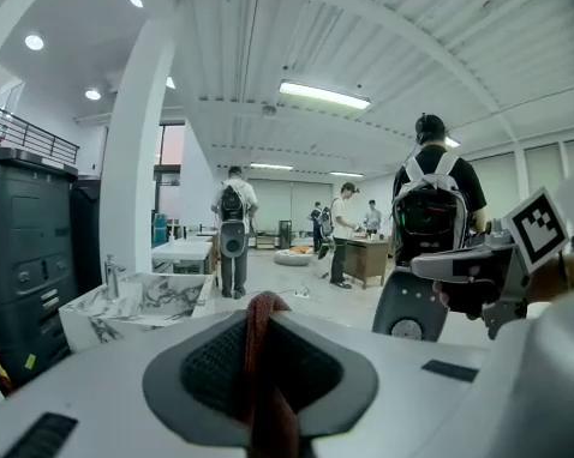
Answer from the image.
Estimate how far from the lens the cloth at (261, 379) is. Approx. 0.3 feet.
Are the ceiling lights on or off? The ceiling lights are on.
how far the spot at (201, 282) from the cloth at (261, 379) Approx. 2.7 feet.
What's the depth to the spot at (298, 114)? Approx. 8.9 feet.
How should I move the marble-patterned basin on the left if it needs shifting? Two hands, supported from below
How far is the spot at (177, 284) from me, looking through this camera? Approx. 2.4 feet.
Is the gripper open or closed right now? Closed on the reddish-brown fabric
